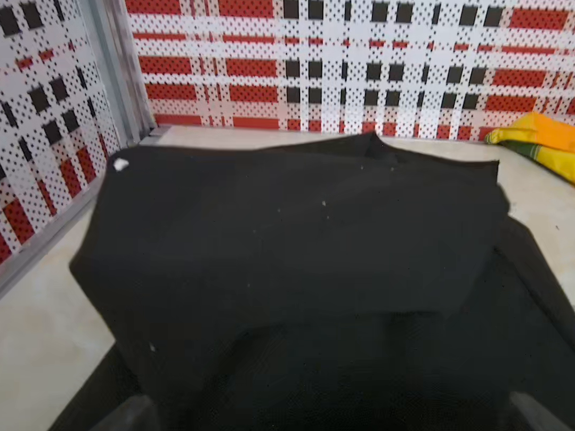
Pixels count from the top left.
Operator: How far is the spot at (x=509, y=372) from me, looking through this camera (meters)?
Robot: 0.162 meters.
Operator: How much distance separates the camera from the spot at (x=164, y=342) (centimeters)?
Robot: 13.9 centimeters.
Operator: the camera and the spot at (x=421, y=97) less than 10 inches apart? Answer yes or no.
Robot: No.
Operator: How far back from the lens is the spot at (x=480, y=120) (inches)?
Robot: 19.3 inches.
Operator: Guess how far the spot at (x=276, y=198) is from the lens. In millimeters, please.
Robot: 177 millimeters.
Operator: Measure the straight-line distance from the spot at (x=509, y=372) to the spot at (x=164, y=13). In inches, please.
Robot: 19.9 inches.
